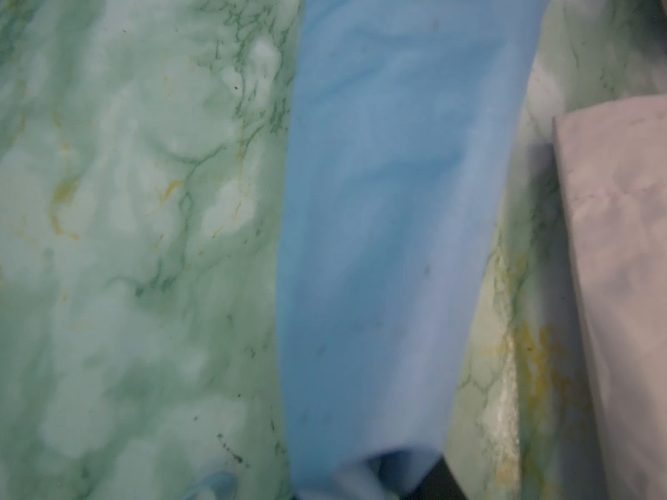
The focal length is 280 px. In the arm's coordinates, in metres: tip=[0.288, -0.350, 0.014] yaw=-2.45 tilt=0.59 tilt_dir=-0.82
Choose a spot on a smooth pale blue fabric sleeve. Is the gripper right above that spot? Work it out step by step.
Smooth pale blue fabric sleeve: at (414, 71)
Where the gripper would land: (373, 391)
Offset right in the picture ≈ 0.015 m
Offset up in the picture ≈ 0.101 m
Picture right, in the arm's axes = (cos(yaw), sin(yaw)) = (cos(-2.45), sin(-2.45)) = (-0.770, -0.638)
Picture up, in the arm's axes = (-sin(yaw), cos(yaw)) = (0.638, -0.770)
Move = offset right × picture right + offset up × picture up = 0.015 × (-0.770, -0.638) + 0.101 × (0.638, -0.770) = (0.053, -0.087) m
Goal = tip + move = (0.288, -0.350) + (0.053, -0.087) = (0.341, -0.437) m
Length of the move = √(0.053² + (-0.087)²) = 0.102 m
Lined up (within 0.02 m)? 0.102 ≥ 0.02, so no
